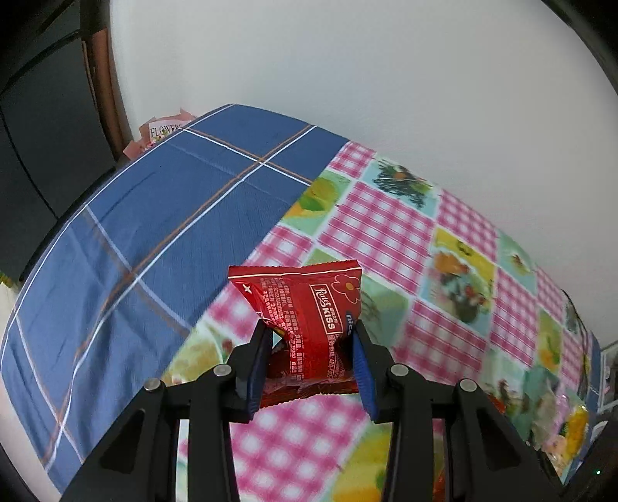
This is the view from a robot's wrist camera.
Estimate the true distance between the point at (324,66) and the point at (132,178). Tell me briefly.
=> I get 365 mm.
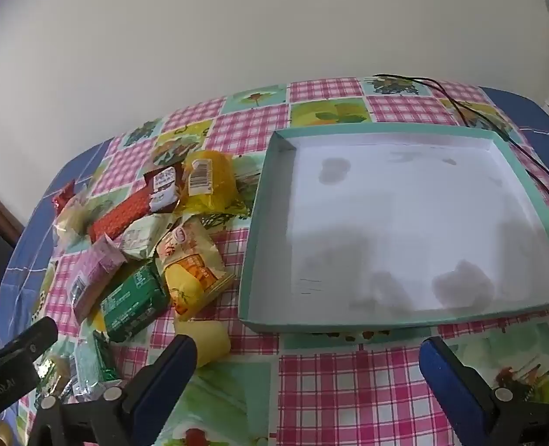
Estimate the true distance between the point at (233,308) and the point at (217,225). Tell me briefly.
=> I get 97 mm.
